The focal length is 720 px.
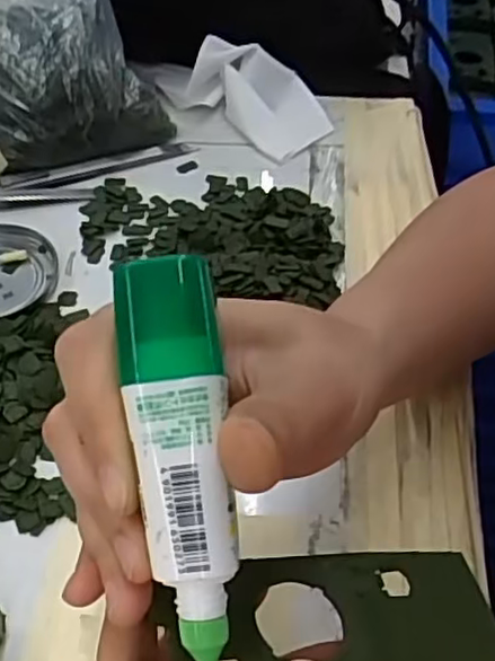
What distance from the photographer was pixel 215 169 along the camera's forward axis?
0.51 m

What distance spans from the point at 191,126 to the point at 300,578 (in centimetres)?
40.1

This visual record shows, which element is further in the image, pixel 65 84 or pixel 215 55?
pixel 215 55

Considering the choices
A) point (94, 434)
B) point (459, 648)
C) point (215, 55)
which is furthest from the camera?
point (215, 55)

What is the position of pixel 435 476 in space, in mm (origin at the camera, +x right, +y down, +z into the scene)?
(90, 71, 347)

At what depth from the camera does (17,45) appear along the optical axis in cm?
47.1

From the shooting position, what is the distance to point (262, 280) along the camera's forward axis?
1.342 feet

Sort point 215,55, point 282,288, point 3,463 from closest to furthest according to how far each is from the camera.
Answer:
point 3,463, point 282,288, point 215,55

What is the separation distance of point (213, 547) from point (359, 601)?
0.07 metres

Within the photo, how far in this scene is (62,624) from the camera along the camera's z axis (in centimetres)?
28.8

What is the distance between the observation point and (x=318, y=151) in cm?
52.3

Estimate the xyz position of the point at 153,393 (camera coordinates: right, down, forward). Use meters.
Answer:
(-0.021, 0.014, 0.161)

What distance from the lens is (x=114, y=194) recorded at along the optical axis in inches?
19.16

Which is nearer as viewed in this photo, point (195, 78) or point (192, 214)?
point (192, 214)

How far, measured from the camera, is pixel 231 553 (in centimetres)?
16.3

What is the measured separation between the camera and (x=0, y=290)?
1.404 feet

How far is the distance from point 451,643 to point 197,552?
0.09 m

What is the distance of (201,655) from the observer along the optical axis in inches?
6.50

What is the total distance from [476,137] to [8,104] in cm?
34.7

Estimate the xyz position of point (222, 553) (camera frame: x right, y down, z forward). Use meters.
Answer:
(-0.006, 0.051, 0.162)

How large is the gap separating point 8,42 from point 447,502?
37.5cm

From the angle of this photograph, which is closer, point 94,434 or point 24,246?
point 94,434

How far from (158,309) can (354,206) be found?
323 mm
